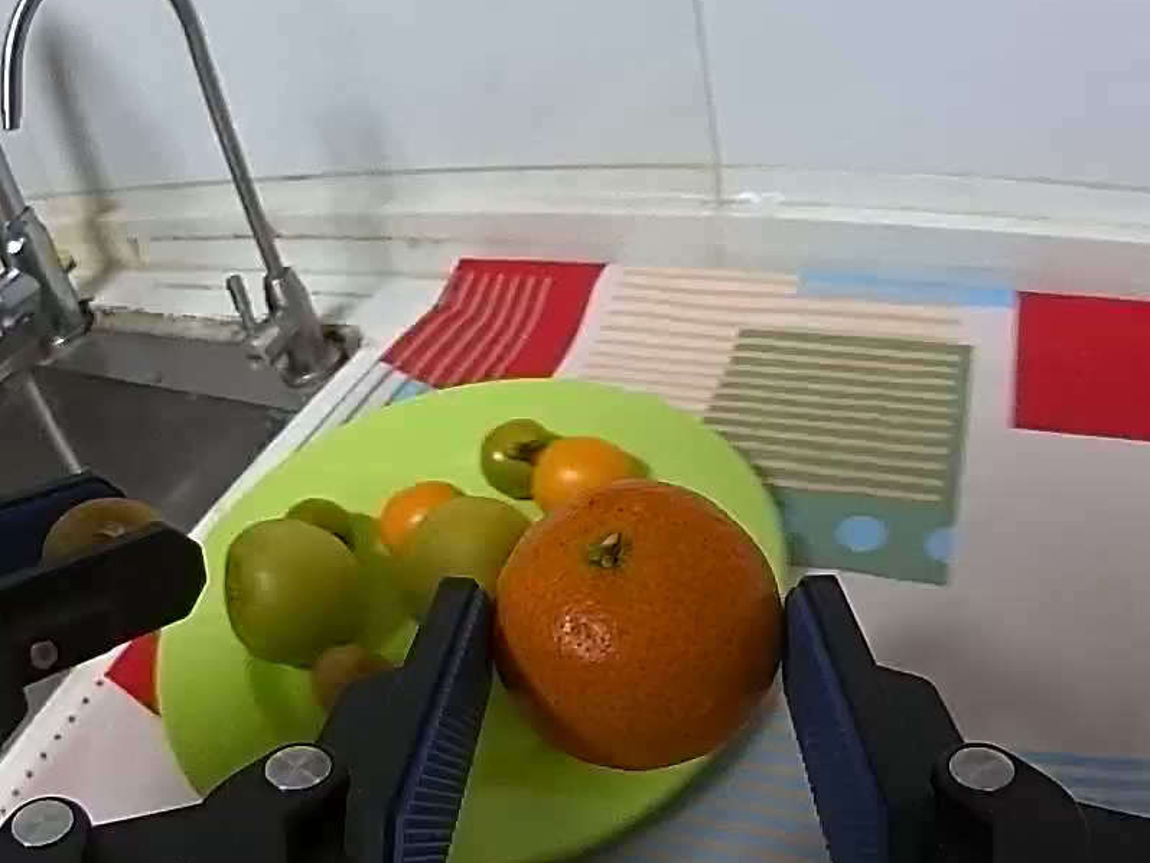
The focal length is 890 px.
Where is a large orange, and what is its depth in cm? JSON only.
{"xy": [635, 606], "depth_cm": 10.4}
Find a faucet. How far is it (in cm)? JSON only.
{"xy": [33, 295], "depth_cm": 54.7}
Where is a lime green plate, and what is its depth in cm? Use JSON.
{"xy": [531, 808], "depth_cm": 22.0}
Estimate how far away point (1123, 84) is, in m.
0.338
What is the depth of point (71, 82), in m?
0.563
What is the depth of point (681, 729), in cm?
10.1
